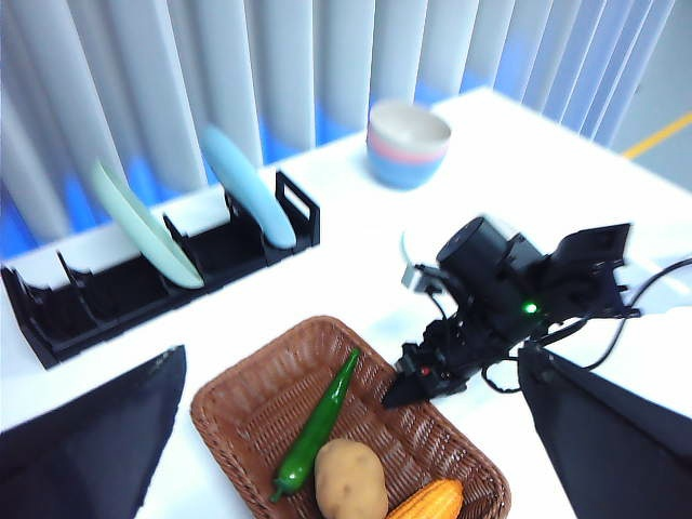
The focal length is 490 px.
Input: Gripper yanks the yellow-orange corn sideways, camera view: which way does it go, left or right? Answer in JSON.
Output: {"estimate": "left"}
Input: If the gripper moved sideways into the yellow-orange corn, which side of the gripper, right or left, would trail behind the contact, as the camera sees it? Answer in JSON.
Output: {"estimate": "left"}
